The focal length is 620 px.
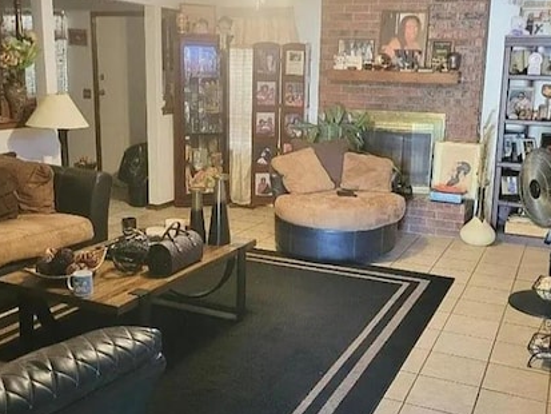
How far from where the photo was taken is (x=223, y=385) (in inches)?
108

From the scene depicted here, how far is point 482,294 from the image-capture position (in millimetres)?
3937

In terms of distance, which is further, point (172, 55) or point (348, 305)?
point (172, 55)

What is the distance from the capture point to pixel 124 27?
22.2 feet

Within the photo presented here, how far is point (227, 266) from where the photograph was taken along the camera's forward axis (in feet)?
12.0

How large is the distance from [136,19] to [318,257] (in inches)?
145

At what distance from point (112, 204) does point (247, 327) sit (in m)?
3.39

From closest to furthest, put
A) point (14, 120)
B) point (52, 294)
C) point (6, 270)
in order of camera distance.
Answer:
point (52, 294)
point (6, 270)
point (14, 120)

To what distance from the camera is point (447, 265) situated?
4541 millimetres

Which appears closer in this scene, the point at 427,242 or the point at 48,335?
the point at 48,335

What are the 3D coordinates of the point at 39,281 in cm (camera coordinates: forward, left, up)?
(280, 105, -33)

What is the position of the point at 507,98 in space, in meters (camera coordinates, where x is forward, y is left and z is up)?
(5.11, -1.92, 0.90)

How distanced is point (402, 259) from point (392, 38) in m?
2.12

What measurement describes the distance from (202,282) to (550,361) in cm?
211

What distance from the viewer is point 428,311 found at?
363 centimetres

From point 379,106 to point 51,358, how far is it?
457 centimetres

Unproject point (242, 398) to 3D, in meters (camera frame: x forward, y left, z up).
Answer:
(2.65, 0.14, -0.81)

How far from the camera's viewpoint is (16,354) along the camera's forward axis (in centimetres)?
304

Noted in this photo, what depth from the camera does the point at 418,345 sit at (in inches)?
126

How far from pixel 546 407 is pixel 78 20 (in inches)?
240

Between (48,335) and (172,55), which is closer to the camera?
(48,335)

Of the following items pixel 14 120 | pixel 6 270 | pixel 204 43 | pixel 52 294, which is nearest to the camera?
pixel 52 294

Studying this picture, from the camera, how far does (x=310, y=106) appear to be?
239 inches
